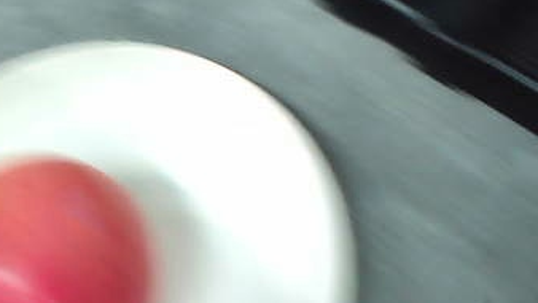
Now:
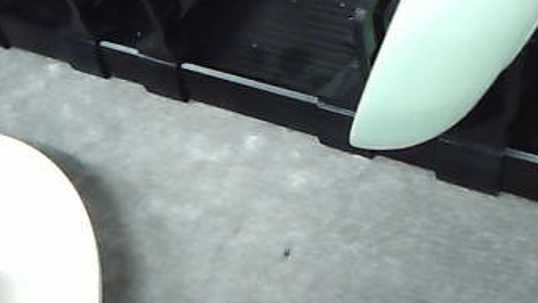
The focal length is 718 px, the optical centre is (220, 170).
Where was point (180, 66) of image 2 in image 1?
[464, 47]
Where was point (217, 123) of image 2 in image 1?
[485, 126]
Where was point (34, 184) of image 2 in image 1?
[265, 139]
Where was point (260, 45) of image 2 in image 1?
out of view
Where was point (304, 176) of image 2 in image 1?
out of view
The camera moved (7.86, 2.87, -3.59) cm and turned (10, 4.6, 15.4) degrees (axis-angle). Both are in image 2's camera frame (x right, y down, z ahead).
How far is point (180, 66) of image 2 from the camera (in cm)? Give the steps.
Same point in image 1: (464, 47)
Lens distortion: small
Corrected for the turn = (464, 47) rotated by (-10, -4.6, -15.4) degrees = (374, 123)
Shift in x = 374 − 180 = 194 px
Pixels from centre = 374 − 220 = 154 px
Depth = (focal length × move right − pixels from centre × move ahead) / shift = (718 × 7.86 − 154 × (-3.59)) / 194 = (5643.48 − (-552.86)) / 194 = 6196.34 / 194 = 31.9 cm
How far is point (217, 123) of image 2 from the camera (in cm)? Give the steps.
Same point in image 1: (485, 126)
Lens distortion: small
Corrected for the turn = (485, 126) rotated by (-10, -4.6, -15.4) degrees = (417, 190)
Shift in x = 417 − 217 = 200 px
Pixels from centre = 417 − 220 = 197 px
Depth = (focal length × move right − pixels from centre × move ahead) / shift = (718 × 7.86 − 197 × (-3.59)) / 200 = (5643.48 − (-707.23)) / 200 = 6350.71 / 200 = 31.8 cm
